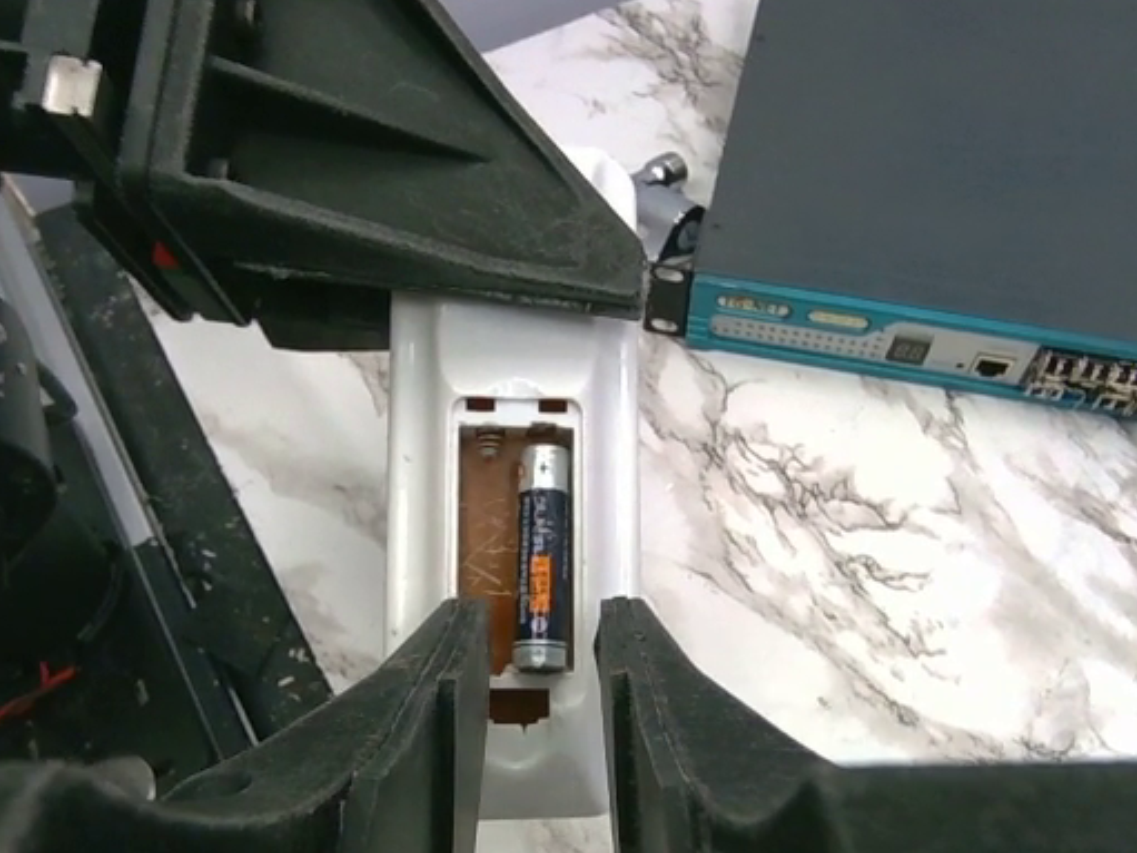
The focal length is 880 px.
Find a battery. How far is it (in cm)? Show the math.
Location: (541, 602)
Edge pixels: (540, 672), (549, 445)
Span in the image = √((549 − 540)² + (672 − 445)²) = 227 px
Real span ≈ 4.1 cm
Depth = focal length × real span / span in the image = 880 × 4.1 / 227 = 15.9 cm
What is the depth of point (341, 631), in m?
0.336
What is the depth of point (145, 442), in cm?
39.5
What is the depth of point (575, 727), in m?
0.156
